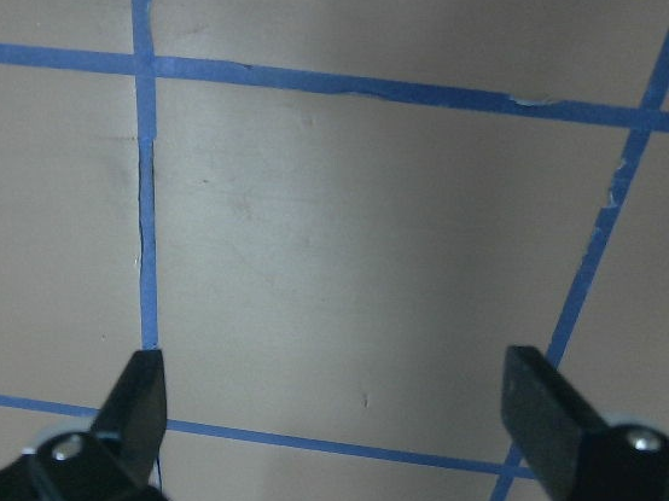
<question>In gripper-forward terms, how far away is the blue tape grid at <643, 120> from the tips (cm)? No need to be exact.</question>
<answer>12</answer>
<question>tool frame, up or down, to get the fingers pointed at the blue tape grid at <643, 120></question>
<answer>up</answer>
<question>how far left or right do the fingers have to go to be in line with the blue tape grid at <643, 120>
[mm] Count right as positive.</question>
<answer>151</answer>
